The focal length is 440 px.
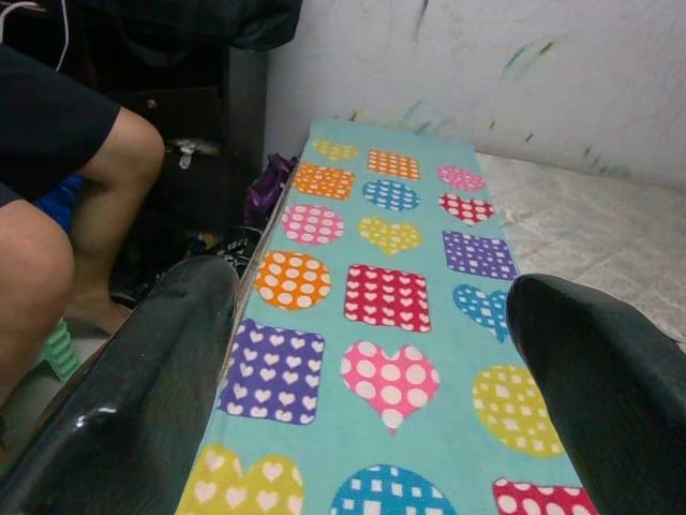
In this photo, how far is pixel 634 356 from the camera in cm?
6.4

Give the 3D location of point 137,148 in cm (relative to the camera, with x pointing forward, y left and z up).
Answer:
(76.4, 37.2, 19.2)

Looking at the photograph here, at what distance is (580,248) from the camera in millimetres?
930

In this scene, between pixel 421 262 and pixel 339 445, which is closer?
pixel 339 445

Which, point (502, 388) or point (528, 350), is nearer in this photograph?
point (528, 350)

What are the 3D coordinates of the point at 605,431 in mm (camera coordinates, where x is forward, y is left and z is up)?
(69, -41, -28)

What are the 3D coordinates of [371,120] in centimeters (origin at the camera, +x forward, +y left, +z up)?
(128.1, -7.0, 40.3)

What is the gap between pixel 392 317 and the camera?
2.169 feet

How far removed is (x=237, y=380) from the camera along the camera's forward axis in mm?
526

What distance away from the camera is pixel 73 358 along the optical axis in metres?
0.915

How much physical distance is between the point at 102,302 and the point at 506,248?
0.861 metres

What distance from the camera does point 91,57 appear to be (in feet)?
2.794

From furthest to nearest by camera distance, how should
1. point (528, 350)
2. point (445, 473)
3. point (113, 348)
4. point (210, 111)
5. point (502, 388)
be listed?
point (210, 111) > point (502, 388) > point (445, 473) > point (528, 350) > point (113, 348)

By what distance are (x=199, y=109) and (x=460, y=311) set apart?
0.682 m

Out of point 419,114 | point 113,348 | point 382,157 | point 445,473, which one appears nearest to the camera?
point 113,348

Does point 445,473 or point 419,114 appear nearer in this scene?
point 445,473

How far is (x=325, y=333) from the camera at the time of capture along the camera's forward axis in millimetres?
613

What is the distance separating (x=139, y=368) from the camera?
0.197 ft

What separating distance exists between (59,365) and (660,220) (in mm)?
1455

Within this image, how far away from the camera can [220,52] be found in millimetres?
862

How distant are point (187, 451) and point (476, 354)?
60.2cm

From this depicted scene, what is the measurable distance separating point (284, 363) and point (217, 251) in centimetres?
54.1

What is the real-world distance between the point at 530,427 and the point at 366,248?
39.1 cm
